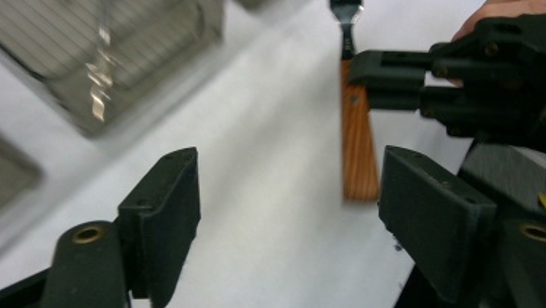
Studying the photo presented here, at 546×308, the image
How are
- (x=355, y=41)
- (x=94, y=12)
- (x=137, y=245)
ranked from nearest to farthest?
1. (x=137, y=245)
2. (x=94, y=12)
3. (x=355, y=41)

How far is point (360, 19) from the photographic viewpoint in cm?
33.6

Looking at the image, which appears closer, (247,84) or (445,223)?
(445,223)

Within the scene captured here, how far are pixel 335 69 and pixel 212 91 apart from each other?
0.390 feet

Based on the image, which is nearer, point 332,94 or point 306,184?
point 306,184

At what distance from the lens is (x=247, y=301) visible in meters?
0.208

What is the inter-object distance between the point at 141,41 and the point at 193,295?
167 millimetres

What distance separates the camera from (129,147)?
0.236 m

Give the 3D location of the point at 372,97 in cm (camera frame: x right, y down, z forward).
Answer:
(5.8, -3.3, 18.6)

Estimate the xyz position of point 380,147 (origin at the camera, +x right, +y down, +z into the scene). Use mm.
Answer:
(92, -6, 275)

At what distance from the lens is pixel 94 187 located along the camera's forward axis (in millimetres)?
220

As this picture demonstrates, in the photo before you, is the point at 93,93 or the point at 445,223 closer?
the point at 445,223

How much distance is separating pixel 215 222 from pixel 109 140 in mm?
101

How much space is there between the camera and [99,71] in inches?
7.39

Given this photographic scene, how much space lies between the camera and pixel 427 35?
0.345 m

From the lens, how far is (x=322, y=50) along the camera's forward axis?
0.309 metres

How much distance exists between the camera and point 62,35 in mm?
262

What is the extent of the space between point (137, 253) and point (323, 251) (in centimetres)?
18.0

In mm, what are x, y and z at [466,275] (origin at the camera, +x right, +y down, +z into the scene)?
(42, 26, 71)

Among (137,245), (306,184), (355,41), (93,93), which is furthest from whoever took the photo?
(355,41)

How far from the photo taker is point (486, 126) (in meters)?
0.183

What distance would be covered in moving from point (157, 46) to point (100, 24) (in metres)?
0.098

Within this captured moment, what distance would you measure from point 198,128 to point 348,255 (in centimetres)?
14.8
